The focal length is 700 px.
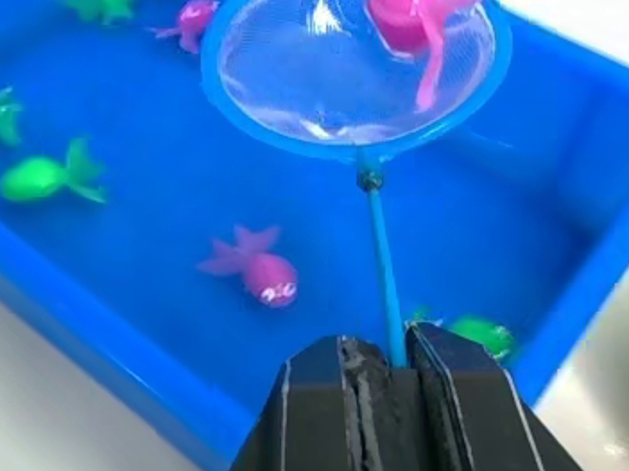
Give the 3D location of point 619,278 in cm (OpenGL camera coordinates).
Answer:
(8.8, -1.2, -19.9)

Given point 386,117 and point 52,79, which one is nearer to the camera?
point 386,117

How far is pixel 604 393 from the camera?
232 millimetres

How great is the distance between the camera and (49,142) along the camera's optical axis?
0.935 feet

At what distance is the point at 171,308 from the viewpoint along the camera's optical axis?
24.4 cm

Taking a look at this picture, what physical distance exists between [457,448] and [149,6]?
320mm

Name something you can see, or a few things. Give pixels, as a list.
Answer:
- net (355, 51)

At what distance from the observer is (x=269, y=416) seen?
6.9 centimetres

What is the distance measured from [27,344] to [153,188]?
0.073m

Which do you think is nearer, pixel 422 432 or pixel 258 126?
pixel 422 432

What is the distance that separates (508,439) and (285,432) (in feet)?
0.069

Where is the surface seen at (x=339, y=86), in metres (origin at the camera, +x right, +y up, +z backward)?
(0.006, 0.038, -0.181)

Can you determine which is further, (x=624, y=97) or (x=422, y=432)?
(x=624, y=97)

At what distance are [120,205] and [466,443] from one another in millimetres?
223

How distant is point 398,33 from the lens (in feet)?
0.605

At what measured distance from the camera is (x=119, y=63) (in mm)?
317

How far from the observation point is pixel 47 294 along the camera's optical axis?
189 mm

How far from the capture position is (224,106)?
176 millimetres
